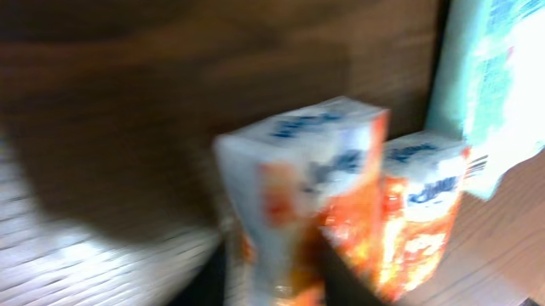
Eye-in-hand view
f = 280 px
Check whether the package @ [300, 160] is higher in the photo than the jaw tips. Yes.
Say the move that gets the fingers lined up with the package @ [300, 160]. Right by 8 millimetres and up by 39 millimetres.
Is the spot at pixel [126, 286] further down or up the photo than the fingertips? Down.
